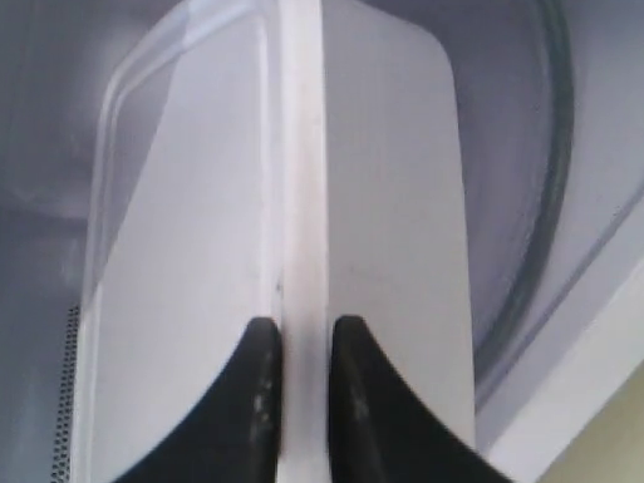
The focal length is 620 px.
Operator: Which one is closer to the lens, the spot at pixel (163, 94) or the spot at pixel (231, 188), in this image?
Robot: the spot at pixel (231, 188)
Operator: Give an estimate of the distance between the spot at pixel (281, 164) and the spot at pixel (57, 294). Answer in cm.
Robot: 28.8 centimetres
Operator: Tell me if the spot at pixel (281, 164) is nearer to the camera than 20 centimetres. Write 1 for yes and 0 for no.
Robot: 1
